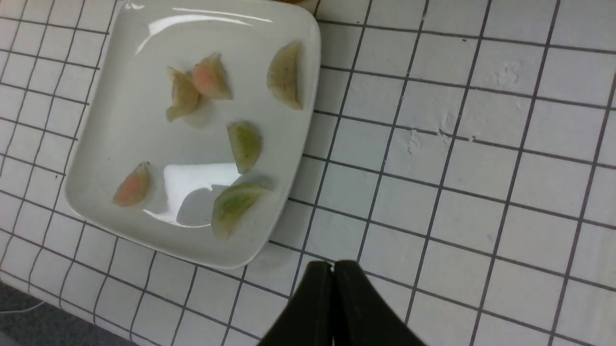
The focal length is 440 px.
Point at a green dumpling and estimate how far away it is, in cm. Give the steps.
Position in the image: (238, 197)
Opposite edges: (212, 229), (252, 183)
Apparent span = √((252 - 212)² + (229 - 183)²) = 61 px
Physical span ≈ 5.2 cm
Distance from the camera = focal length · physical span / apparent span = 440 · 5.2 / 61 = 37.5 cm
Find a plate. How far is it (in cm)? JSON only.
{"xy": [170, 32], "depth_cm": 44.1}
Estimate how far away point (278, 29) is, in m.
0.394
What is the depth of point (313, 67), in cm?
36.7
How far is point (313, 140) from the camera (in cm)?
37.6
